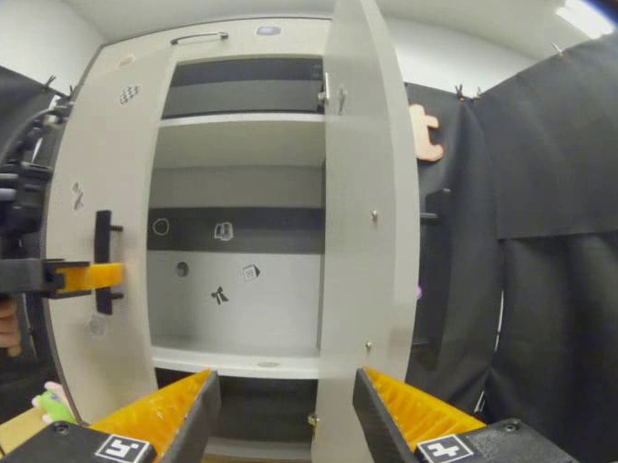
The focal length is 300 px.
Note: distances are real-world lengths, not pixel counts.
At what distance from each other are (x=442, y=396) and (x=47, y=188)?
4.650 ft

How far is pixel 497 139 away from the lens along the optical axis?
93.6cm

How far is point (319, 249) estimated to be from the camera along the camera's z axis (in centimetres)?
66.9

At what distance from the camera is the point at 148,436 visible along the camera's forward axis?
0.224 ft

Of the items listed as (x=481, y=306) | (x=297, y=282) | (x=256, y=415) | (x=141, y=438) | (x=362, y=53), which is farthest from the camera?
(x=481, y=306)

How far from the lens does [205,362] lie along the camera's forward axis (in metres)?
0.436

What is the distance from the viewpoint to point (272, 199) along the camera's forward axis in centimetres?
67.0

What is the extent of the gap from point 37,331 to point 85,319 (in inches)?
32.66

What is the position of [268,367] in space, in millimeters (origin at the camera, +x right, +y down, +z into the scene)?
(-62, 250, 423)

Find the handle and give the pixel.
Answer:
(104, 260)

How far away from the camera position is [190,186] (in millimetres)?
667

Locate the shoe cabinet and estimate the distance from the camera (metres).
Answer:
(235, 200), 0.669 metres

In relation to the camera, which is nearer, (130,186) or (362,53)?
(362,53)

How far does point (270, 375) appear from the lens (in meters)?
0.401

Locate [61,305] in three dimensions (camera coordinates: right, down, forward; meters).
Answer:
(-0.418, 0.131, 0.350)

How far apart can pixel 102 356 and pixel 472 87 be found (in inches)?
65.37

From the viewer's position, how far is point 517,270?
86.5 centimetres

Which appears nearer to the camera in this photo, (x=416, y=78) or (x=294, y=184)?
(x=294, y=184)

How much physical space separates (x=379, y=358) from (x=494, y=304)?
3.408ft
